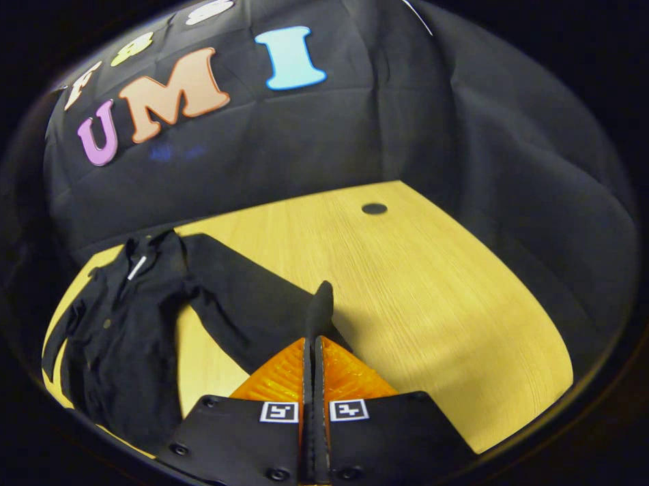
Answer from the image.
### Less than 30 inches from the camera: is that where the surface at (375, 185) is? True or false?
true

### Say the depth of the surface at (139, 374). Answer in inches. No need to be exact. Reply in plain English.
Roughly 6 inches.

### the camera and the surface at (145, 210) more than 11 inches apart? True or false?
true

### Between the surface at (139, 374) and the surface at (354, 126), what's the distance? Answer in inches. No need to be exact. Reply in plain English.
roughly 28 inches

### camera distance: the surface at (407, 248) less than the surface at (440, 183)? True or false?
true

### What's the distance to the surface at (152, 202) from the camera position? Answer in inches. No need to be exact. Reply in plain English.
Somewhere near 23 inches.

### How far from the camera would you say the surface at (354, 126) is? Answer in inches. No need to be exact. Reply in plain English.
Roughly 20 inches from the viewpoint.

